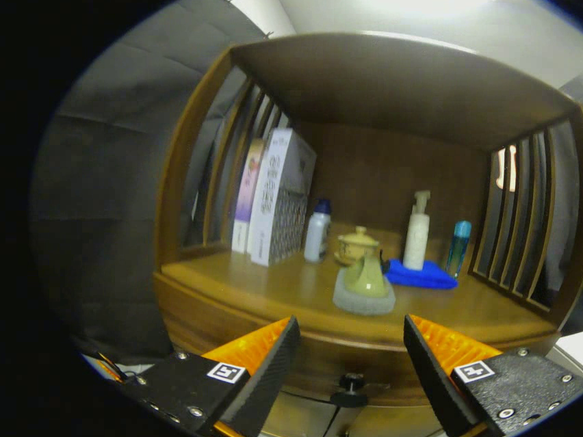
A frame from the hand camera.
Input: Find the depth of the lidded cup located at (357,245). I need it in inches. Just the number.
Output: 15.5
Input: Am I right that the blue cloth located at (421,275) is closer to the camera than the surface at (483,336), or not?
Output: No
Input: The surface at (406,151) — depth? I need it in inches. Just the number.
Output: 18.6
